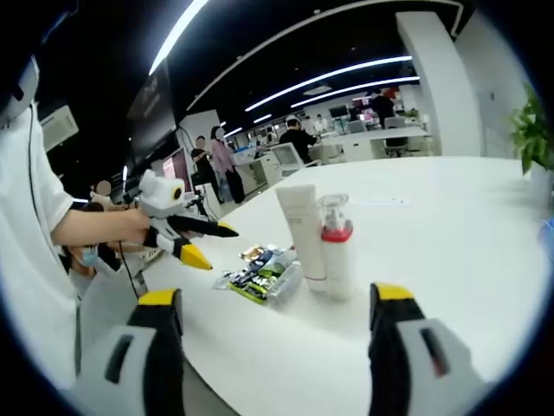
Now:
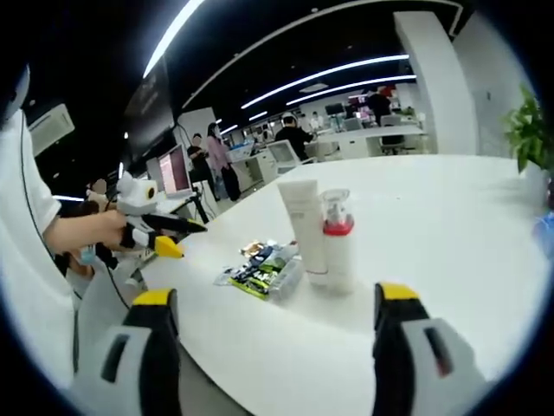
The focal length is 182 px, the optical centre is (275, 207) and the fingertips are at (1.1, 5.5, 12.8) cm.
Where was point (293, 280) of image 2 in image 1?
[291, 286]
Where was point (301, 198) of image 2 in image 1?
[299, 204]
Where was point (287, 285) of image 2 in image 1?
[285, 291]
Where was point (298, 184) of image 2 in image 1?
[295, 189]
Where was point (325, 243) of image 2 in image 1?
[324, 250]
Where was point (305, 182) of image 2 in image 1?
[303, 187]
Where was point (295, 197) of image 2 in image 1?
[293, 202]
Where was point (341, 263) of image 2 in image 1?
[339, 269]
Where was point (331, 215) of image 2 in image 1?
[330, 221]
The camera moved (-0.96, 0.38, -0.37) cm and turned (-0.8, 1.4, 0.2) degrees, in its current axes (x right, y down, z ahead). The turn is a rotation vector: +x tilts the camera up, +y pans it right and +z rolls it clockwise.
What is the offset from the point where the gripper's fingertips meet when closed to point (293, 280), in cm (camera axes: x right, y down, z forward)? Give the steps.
Match in image 1: (291, 286)
Lens distortion: small
Corrected for the turn = (291, 286) rotated by (0.8, -1.4, -0.2) degrees = (287, 283)
Parallax in x = 287 - 293 = -6 px, too small to triangulate
Depth by eye ≈ 30.8 cm
Right of the camera ≈ 3.2 cm
Down from the camera ≈ 13.2 cm
Offset = (right, down, depth) - fingertips = (3.2, 13.2, 30.8) - (1.1, 5.5, 12.8) = (2.1, 7.7, 18.0) cm
Between the fingers? no
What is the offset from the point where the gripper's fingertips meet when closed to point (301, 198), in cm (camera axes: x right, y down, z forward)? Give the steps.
Match in image 1: (299, 204)
Lens distortion: small
Corrected for the turn = (299, 204) rotated by (0.8, -1.4, -0.2) degrees = (294, 201)
Parallax in x = 294 - 301 = -7 px, too small to triangulate
Depth by eye ≈ 23.8 cm
Right of the camera = (x - centre x) × depth / focal length = (301 - 275) × 23.8 / 182 = 3.4 cm
Down from the camera = (y - centre y) × depth / focal length = (198 - 207) × 23.8 / 182 = -1.2 cm
Offset = (right, down, depth) - fingertips = (3.4, -1.2, 23.8) - (1.1, 5.5, 12.8) = (2.3, -6.7, 11.0) cm
Between the fingers? no
